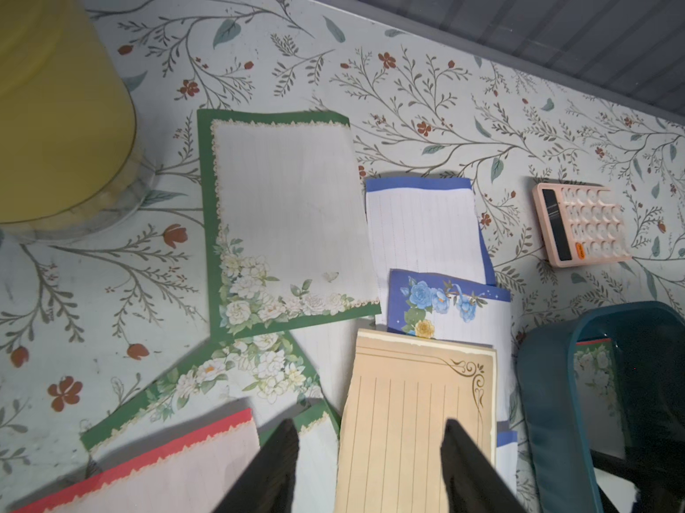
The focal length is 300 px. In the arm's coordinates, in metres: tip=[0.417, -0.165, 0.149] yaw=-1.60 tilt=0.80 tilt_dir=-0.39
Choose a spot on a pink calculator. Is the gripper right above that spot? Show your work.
Pink calculator: at (579, 211)
Where the gripper would land: (306, 389)
Gap right in the picture ≈ 0.283 m
Gap up in the picture ≈ 0.162 m
Picture right, in the arm's axes = (cos(yaw), sin(yaw)) = (cos(-1.60), sin(-1.60)) = (-0.029, -1.000)
Picture up, in the arm's axes = (-sin(yaw), cos(yaw)) = (1.000, -0.029)
Move = gap right × picture right + gap up × picture up = 0.283 × (-0.029, -1.000) + 0.162 × (1.000, -0.029) = (0.154, -0.288) m
Goal = tip + move = (0.417, -0.165) + (0.154, -0.288) = (0.571, -0.453) m
Distance to move = √(0.154² + (-0.288)²) = 0.327 m
Lined up (within 0.02 m)? 0.327 ≥ 0.02, so no
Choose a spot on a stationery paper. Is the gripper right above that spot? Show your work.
Stationery paper: at (286, 229)
Where the gripper would land: (306, 389)
Gap right in the picture ≈ -0.021 m
Gap up in the picture ≈ 0.110 m
Picture right, in the arm's axes = (cos(yaw), sin(yaw)) = (cos(-1.60), sin(-1.60)) = (-0.029, -1.000)
Picture up, in the arm's axes = (-sin(yaw), cos(yaw)) = (1.000, -0.029)
Move = gap right × picture right + gap up × picture up = -0.021 × (-0.029, -1.000) + 0.110 × (1.000, -0.029) = (0.111, 0.018) m
Goal = tip + move = (0.417, -0.165) + (0.111, 0.018) = (0.528, -0.147) m
Distance to move = √(0.111² + 0.018²) = 0.112 m
Lined up (within 0.02 m)? 0.112 ≥ 0.02, so no
